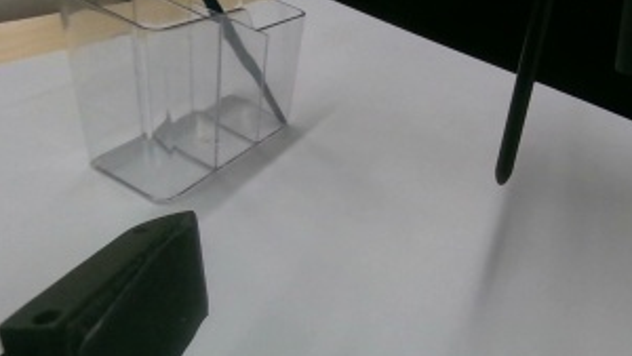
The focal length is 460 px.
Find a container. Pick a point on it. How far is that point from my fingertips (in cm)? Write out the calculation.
Where the fingertips would meet: at (416, 228), depth ~ 11.4 cm
Container: at (184, 81), depth ~ 22.2 cm
Forward = object depth - fingertip depth = 22.2 - 11.4 = 10.8 cm
Right of the fingertips ~ -10.4 cm
Down from the fingertips ~ -6.4 cm
Straight-line distance = sqrt(forward**2 + right**2 + down**2) = sqrt(10.8**2 + (-10.4)**2 + (-6.4)**2) = 16.3 cm
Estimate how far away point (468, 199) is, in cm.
33.2
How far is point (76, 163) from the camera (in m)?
0.263
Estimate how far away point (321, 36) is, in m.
0.494
